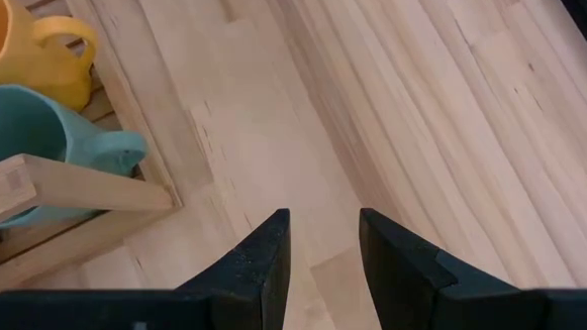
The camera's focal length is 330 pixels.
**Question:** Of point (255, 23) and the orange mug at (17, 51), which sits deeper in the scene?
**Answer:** Point (255, 23)

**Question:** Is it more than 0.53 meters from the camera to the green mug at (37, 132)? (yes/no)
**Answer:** No

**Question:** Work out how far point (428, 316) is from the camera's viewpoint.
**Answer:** Roughly 0.062 meters

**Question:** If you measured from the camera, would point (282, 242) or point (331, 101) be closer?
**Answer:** Point (282, 242)

